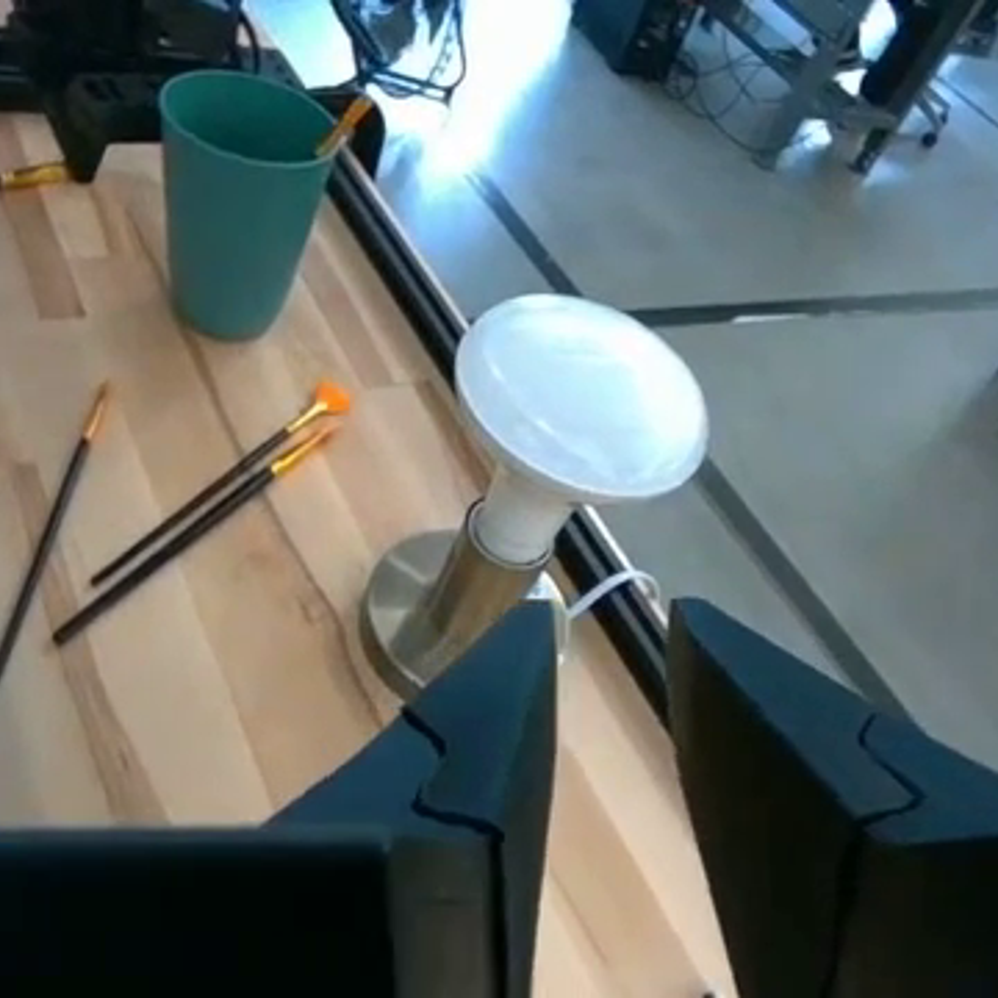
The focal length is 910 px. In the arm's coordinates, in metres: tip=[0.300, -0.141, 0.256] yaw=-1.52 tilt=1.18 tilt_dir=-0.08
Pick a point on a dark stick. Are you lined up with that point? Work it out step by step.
Dark stick: pixel (84, 444)
Going straight down, the gripper lands: below the picture
Error right in the picture ≈ -0.161 m
Error up in the picture ≈ 0.254 m
Picture right, in the arm's axes = (cos(yaw), sin(yaw)) = (cos(-1.52), sin(-1.52)) = (0.051, -0.999)
Picture up, in the arm's axes = (-sin(yaw), cos(yaw)) = (0.999, 0.051)
Move = error right × picture right + error up × picture up = -0.161 × (0.051, -0.999) + 0.254 × (0.999, 0.051) = (0.246, 0.174) m
Target = tip + move = (0.300, -0.141) + (0.246, 0.174) = (0.546, 0.033) m
Distance to move = √(0.246² + 0.174²) = 0.301 m
Lined up (within 0.02 m)? 0.301 ≥ 0.02, so no
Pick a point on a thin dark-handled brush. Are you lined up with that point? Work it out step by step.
Thin dark-handled brush: pixel (292, 456)
Going straight down, the gripper lands: below the picture
Error right in the picture ≈ -0.068 m
Error up in the picture ≈ 0.281 m
Picture right, in the arm's axes = (cos(yaw), sin(yaw)) = (cos(-1.52), sin(-1.52)) = (0.051, -0.999)
Picture up, in the arm's axes = (-sin(yaw), cos(yaw)) = (0.999, 0.051)
Move = error right × picture right + error up × picture up = -0.068 × (0.051, -0.999) + 0.281 × (0.999, 0.051) = (0.277, 0.082) m
Target = tip + move = (0.300, -0.141) + (0.277, 0.082) = (0.577, -0.059) m
Distance to move = √(0.277² + 0.082²) = 0.289 m
Lined up (within 0.02 m)? 0.289 ≥ 0.02, so no
